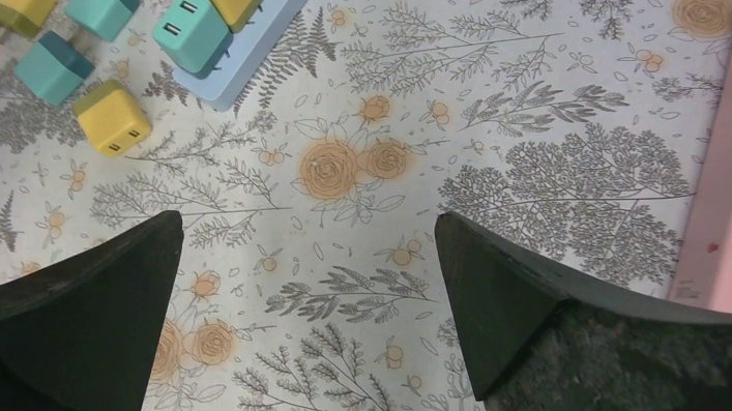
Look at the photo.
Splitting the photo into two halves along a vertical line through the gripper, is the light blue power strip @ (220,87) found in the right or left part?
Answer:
Left.
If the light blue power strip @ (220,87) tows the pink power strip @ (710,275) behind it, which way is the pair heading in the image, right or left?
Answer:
Left.
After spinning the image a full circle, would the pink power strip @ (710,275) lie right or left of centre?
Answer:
Right.
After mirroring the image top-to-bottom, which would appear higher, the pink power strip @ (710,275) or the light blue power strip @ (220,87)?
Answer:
The pink power strip.
